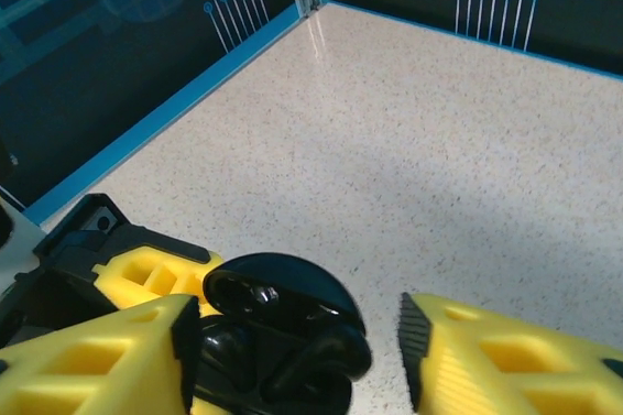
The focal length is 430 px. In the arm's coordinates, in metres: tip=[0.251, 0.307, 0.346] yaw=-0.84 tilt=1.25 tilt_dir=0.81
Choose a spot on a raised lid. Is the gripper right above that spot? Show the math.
Raised lid: pixel (283, 292)
Spot straight below the gripper: (320, 354)
Error right in the image ≈ -0.009 m
Error up in the image ≈ 0.014 m
Image right, in the arm's axes = (cos(yaw), sin(yaw)) = (cos(-0.84), sin(-0.84)) = (0.667, -0.745)
Image up, in the arm's axes = (-sin(yaw), cos(yaw)) = (0.745, 0.667)
Move = error right * image right + error up * image up = -0.009 * (0.667, -0.745) + 0.014 * (0.745, 0.667) = (0.004, 0.016) m
Target = tip + move = (0.251, 0.307) + (0.004, 0.016) = (0.255, 0.323) m
Length of the move = sqrt(0.004^2 + 0.016^2) = 0.016 m
Lined up (within 0.02 m)? 0.016 < 0.02, so yes
